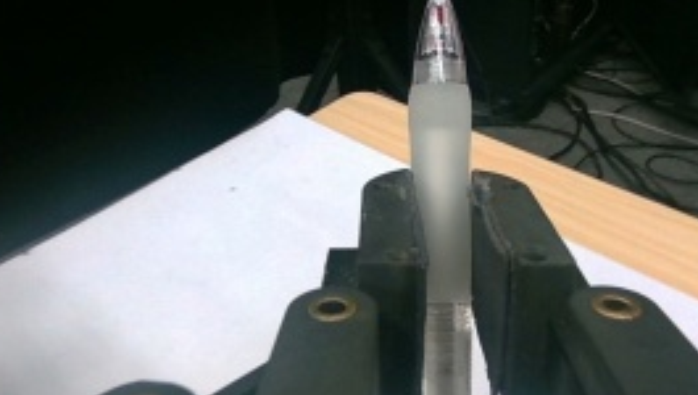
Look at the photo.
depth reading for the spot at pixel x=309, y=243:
40.0cm.
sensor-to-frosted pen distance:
9.5cm.
